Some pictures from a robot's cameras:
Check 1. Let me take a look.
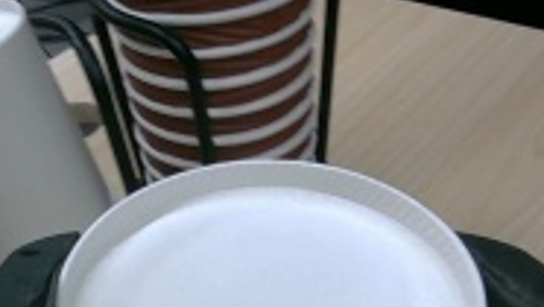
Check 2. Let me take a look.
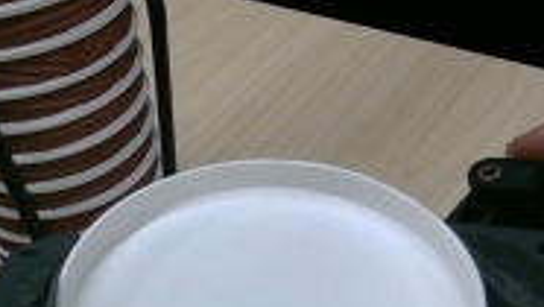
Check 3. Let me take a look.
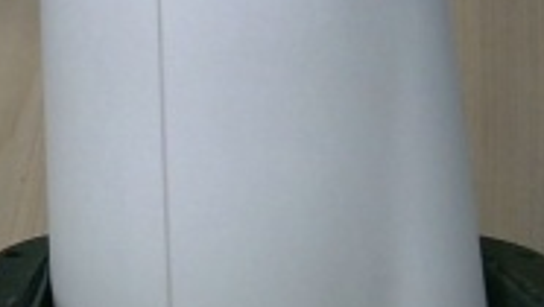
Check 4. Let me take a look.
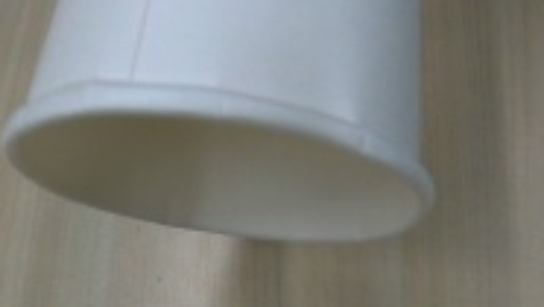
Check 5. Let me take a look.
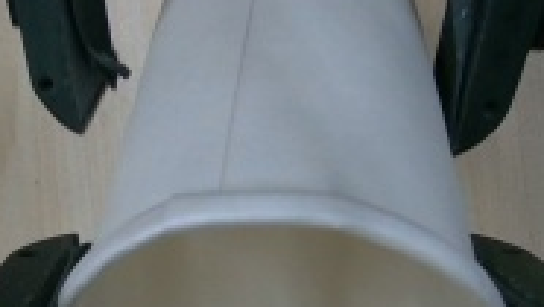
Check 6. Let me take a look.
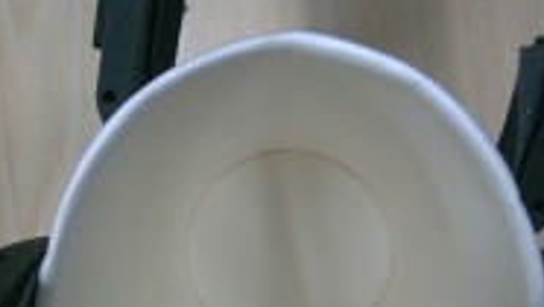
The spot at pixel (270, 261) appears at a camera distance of 0.115 metres.
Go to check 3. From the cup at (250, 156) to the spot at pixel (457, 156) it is 0.027 metres.
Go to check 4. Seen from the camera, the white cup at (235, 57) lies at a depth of 0.082 metres.
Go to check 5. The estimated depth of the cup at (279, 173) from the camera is 0.066 metres.
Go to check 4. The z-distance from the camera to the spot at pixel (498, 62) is 0.182 metres.
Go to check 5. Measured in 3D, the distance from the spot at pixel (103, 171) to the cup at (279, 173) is 0.147 metres.
